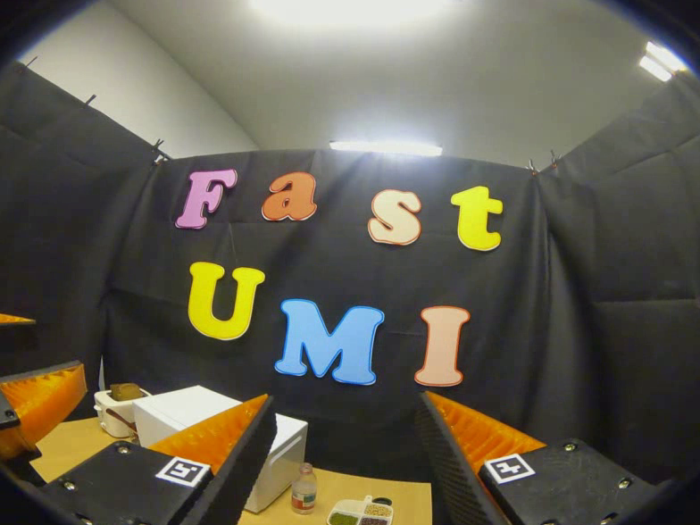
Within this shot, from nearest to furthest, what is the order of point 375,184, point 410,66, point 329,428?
point 329,428, point 375,184, point 410,66

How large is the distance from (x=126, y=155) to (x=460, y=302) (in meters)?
1.88

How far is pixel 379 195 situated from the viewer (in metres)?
1.08

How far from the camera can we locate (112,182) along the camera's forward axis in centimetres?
108.9

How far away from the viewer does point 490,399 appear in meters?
0.75

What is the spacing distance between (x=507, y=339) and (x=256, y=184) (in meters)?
1.22

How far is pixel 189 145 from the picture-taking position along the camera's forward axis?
2.33m

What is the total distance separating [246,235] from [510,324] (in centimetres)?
105.7

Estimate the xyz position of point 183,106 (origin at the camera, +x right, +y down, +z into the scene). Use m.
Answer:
(-1.653, -1.826, 2.112)

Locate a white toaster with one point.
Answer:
[115,409]

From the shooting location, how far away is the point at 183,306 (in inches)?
39.84

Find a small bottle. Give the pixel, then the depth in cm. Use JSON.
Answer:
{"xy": [304, 488], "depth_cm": 43.1}

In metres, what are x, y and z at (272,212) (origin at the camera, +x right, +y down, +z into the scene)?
(-0.312, -0.231, 1.115)

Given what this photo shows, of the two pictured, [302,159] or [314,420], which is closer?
[314,420]

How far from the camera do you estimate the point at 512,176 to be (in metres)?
1.08

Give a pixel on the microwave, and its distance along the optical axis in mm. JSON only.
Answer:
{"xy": [289, 452], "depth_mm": 533}

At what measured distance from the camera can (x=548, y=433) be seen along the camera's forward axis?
0.53m

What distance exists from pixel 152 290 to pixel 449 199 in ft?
4.39

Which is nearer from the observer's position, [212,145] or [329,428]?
[329,428]

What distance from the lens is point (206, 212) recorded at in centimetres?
116.4
